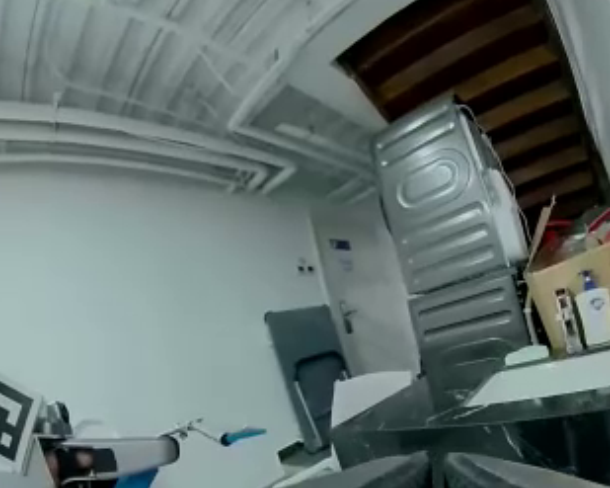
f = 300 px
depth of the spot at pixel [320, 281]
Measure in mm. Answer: 3024 mm
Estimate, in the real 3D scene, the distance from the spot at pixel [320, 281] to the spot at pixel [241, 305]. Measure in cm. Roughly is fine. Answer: 86 cm
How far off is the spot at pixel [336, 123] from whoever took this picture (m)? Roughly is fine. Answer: 2.79 m
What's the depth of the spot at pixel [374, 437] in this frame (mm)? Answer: 508 mm
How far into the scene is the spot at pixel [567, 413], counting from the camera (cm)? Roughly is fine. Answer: 25 cm
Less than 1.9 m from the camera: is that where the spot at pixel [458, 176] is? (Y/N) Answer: Y
